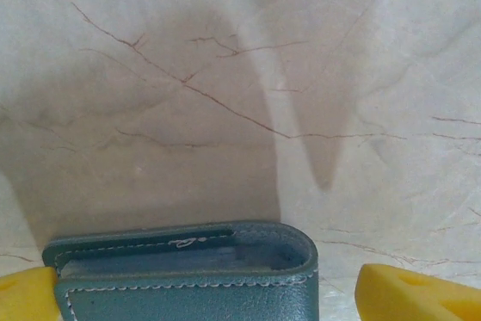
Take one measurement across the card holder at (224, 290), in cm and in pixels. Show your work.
Real size ≈ 6.9 cm
Edges: (55, 291), (317, 291)
Size in the image = 317 - 55 = 262 px
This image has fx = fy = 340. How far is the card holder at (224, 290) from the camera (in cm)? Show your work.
Depth = focal length * real size / size in the image = 340 * 6.9 / 262 = 9.0 cm
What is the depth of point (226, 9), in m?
0.08
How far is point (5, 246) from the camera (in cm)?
10.5
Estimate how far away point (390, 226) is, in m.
0.10
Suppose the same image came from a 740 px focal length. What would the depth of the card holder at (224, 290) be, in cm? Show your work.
Depth = focal length * real size / size in the image = 740 * 6.9 / 262 = 19.5 cm
